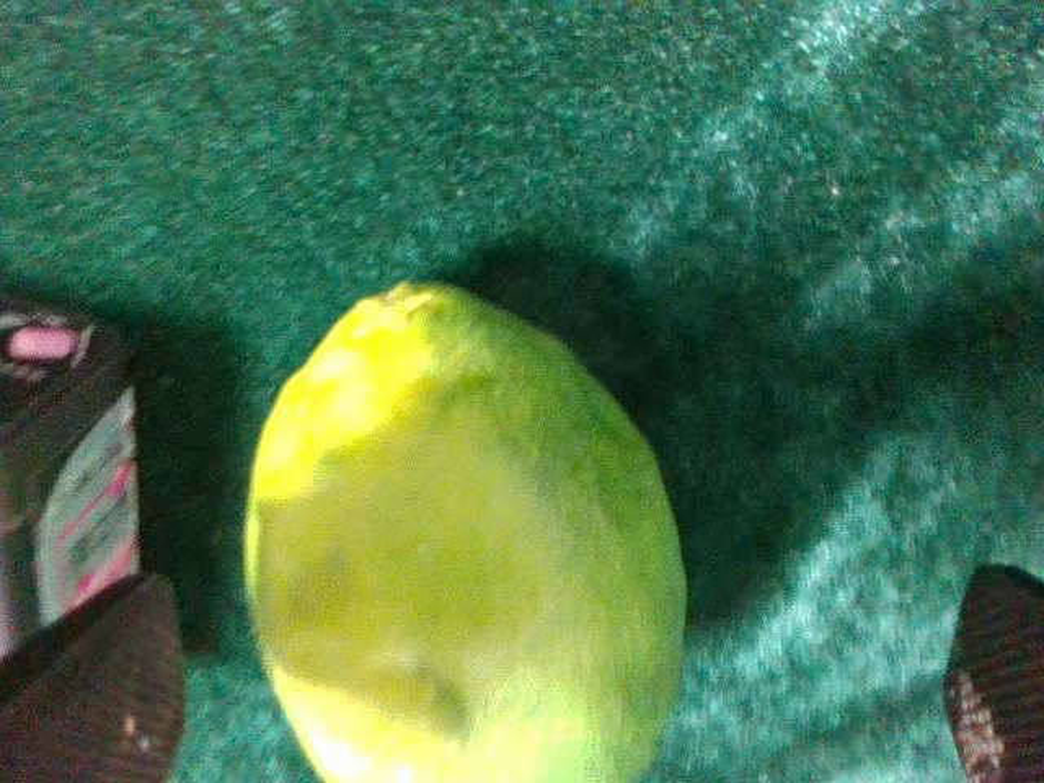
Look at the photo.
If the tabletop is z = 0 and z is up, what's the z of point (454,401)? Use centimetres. 4.0 cm.
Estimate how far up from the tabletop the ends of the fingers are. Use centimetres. 5.1 cm.
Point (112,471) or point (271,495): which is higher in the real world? Point (271,495).
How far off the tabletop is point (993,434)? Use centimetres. 0.0 cm.
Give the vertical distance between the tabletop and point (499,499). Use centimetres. 4.8 cm.
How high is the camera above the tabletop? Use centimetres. 14.4 cm.
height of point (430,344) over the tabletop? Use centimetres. 3.3 cm.
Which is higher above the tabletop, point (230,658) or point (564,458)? Point (564,458).
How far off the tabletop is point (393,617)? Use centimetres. 5.5 cm.
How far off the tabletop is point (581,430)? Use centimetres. 3.6 cm.
